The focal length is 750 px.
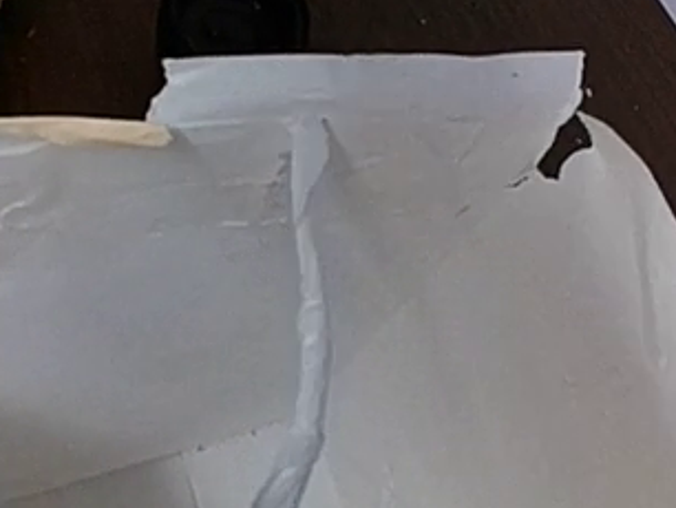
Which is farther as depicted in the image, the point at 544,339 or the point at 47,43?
the point at 47,43

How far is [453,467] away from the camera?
0.267 m

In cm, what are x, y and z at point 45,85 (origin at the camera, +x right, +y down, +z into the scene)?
(-17.4, -10.3, 41.9)

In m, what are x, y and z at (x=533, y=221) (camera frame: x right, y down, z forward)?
(0.049, -0.009, 0.186)

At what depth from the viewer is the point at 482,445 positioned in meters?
0.242

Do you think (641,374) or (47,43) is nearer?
(641,374)

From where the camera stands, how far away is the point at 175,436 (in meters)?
0.320

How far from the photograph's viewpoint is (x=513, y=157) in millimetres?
173

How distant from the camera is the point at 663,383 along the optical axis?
6.07 inches

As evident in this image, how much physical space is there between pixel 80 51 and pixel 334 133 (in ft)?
1.099

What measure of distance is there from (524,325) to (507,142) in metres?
0.059

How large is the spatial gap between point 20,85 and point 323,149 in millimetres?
324

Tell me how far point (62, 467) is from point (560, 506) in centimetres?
21.0

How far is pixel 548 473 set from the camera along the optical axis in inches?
8.22

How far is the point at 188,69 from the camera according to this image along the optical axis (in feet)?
0.428

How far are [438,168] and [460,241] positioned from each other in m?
0.045

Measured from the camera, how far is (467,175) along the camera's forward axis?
0.590ft

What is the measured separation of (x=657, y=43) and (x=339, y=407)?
1.619 feet

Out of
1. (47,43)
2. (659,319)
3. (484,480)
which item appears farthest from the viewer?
(47,43)

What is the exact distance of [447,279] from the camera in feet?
0.749

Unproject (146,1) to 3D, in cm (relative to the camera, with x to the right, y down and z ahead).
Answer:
(-12.5, -16.7, 46.6)

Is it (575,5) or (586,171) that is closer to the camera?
(586,171)

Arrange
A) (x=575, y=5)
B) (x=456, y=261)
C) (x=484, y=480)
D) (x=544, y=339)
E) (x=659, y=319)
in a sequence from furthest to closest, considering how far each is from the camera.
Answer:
1. (x=575, y=5)
2. (x=484, y=480)
3. (x=456, y=261)
4. (x=544, y=339)
5. (x=659, y=319)
